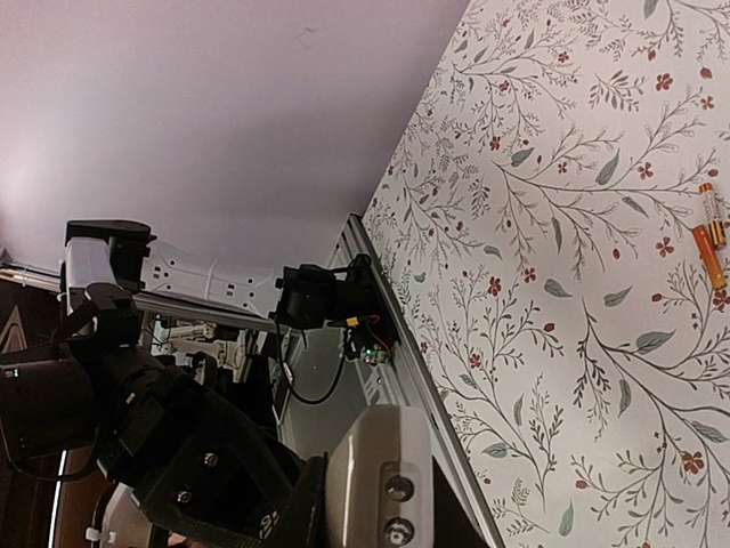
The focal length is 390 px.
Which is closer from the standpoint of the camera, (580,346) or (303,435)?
(580,346)

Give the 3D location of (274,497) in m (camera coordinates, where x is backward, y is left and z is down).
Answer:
(-0.133, 0.036, 0.088)

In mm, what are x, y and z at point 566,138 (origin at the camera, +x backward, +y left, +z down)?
(-314, -185, -124)

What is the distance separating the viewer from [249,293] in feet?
1.617

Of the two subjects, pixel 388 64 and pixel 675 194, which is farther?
pixel 388 64

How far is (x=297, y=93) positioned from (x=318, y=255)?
33.6 cm

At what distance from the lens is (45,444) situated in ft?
0.481

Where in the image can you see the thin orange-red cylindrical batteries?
(708,257)

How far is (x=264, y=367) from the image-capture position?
1.231 m

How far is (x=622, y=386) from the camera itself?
0.228 metres

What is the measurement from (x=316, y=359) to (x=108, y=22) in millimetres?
720

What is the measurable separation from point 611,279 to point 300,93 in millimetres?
538

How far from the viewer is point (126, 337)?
0.239m

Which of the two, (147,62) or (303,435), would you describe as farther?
(303,435)

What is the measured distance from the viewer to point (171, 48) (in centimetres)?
48.6

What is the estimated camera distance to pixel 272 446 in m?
0.185

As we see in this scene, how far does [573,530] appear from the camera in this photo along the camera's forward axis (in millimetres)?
224

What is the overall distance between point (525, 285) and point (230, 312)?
25.52 inches
